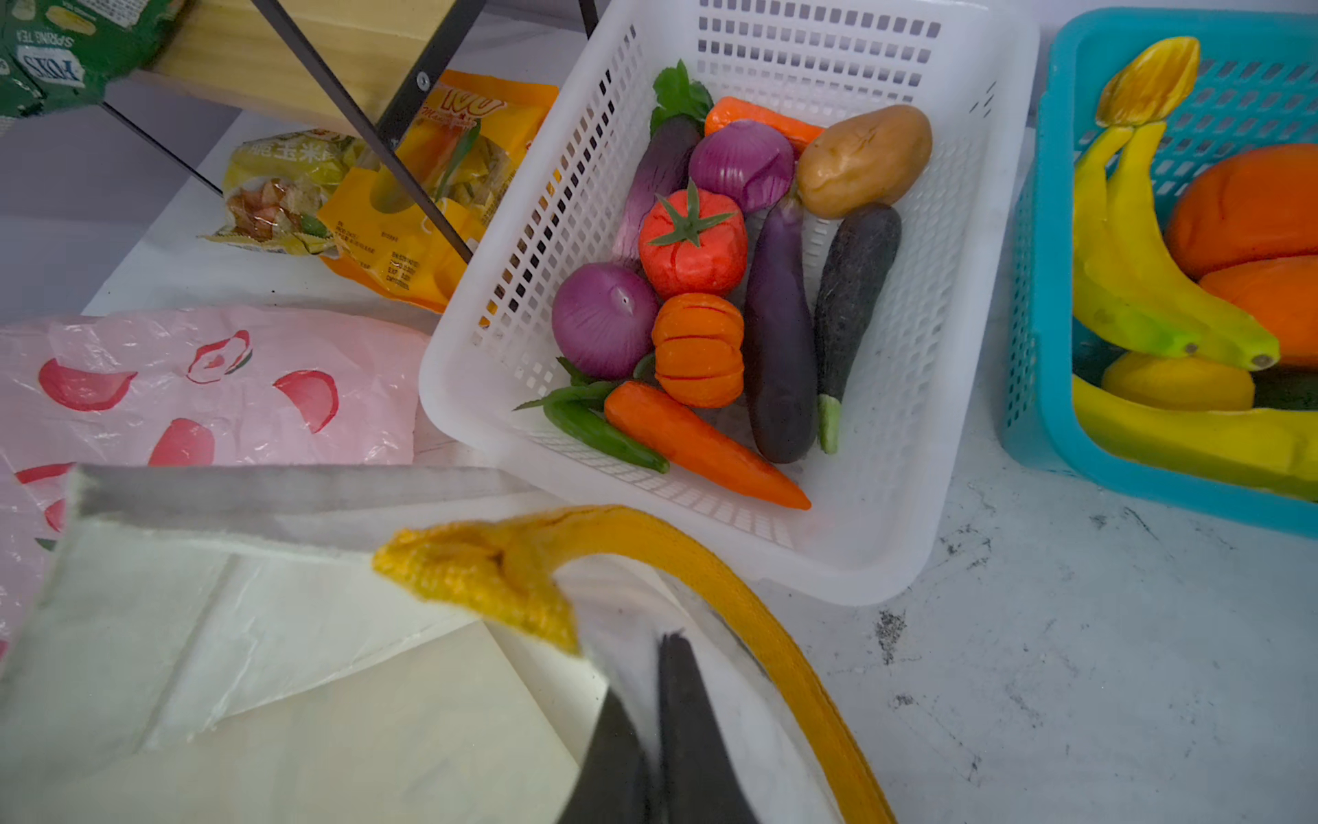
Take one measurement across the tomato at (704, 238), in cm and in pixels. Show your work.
Real span: about 7.0 cm
Opposite edges: (639, 242), (747, 237)
Span in pixels = sqrt((747 - 639)^2 + (242 - 237)^2) = 108 px
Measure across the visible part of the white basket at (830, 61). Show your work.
Real span: about 26.3 cm
Opposite edges: (503, 201), (985, 319)
Span in pixels = sqrt((985 - 503)^2 + (319 - 201)^2) = 496 px
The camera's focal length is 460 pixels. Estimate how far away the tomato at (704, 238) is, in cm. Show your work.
Depth = focal length * real span / span in pixels = 460 * 7.0 / 108 = 29.8 cm
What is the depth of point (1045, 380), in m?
0.204
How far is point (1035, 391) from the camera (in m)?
0.207
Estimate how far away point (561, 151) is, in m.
0.292
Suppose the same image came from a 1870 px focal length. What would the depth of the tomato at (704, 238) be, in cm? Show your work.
Depth = focal length * real span / span in pixels = 1870 * 7.0 / 108 = 121.2 cm
